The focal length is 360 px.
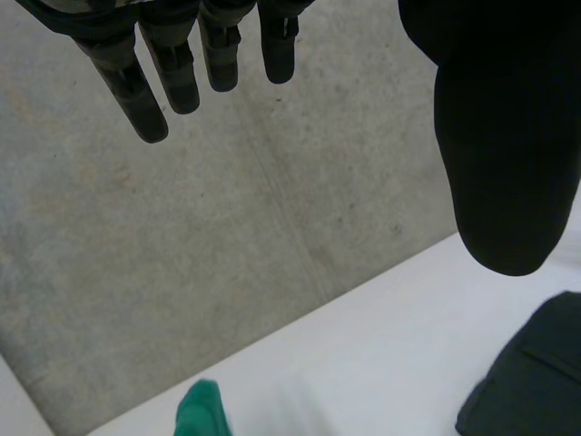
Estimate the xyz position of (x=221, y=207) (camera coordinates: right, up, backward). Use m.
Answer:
(-0.137, 0.026, -0.696)

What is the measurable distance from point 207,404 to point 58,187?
0.473 meters

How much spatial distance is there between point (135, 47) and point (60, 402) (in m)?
0.665

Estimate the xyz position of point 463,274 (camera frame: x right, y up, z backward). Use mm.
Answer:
(309, -96, -636)

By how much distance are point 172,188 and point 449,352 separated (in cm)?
53.1

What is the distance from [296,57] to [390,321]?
1.730 ft

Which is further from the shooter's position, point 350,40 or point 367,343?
point 350,40

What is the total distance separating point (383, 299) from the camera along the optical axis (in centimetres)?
67.7

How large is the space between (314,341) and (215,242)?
263mm

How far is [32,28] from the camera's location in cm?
59.1

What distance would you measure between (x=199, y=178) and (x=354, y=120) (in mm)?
341

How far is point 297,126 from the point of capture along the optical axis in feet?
2.355

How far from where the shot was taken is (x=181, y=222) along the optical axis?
679 mm

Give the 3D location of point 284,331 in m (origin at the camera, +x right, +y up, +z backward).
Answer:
(-0.014, -0.224, -0.725)

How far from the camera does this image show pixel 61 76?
0.608 m

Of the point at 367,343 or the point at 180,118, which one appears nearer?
the point at 367,343

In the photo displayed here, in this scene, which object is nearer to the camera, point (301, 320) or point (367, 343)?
point (367, 343)

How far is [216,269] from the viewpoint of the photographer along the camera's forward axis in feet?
2.310

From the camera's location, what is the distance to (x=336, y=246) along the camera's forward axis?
30.02 inches

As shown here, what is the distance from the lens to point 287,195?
2.382ft

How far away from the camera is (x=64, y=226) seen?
2.070ft
